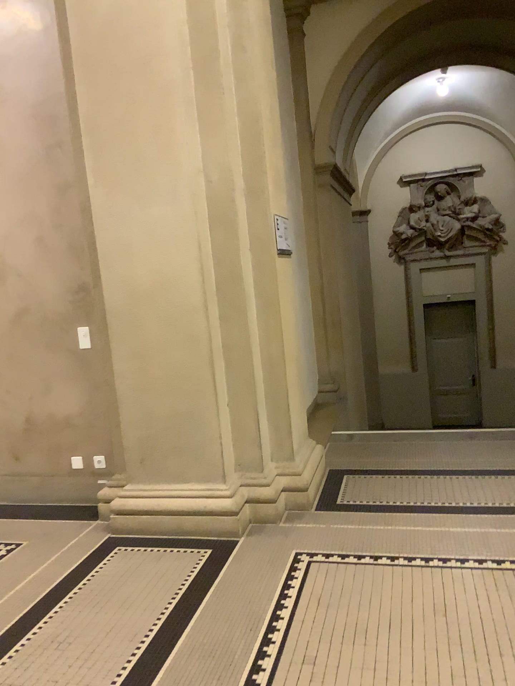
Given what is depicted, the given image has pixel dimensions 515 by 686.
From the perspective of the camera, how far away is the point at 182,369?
3.29 m

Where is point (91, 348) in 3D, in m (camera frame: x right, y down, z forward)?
(-1.12, 0.09, 3.85)

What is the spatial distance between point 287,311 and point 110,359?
116 centimetres

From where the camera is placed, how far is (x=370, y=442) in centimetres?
474

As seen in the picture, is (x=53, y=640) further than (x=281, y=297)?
No

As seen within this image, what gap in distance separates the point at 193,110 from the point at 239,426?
1845 millimetres

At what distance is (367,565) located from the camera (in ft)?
9.06

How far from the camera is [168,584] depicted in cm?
276

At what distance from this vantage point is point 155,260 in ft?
10.6

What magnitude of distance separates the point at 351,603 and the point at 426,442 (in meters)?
2.33

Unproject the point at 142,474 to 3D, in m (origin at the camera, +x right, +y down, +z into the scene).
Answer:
(-0.69, 0.83, 3.42)

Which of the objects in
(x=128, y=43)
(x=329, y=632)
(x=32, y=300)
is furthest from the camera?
(x=32, y=300)

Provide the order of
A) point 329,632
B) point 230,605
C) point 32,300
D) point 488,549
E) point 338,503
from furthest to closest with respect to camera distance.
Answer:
1. point 32,300
2. point 338,503
3. point 488,549
4. point 230,605
5. point 329,632

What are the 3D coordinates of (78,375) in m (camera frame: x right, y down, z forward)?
(-1.22, 0.27, 3.90)

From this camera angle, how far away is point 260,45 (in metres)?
3.68

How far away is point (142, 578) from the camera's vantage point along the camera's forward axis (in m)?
2.84

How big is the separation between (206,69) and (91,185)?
3.05ft

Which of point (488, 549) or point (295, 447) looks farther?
point (295, 447)

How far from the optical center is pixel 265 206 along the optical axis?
3.41 metres

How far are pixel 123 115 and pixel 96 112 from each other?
0.16 meters

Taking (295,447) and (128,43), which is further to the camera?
(295,447)

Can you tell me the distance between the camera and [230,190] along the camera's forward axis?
330cm

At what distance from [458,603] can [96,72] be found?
3228mm
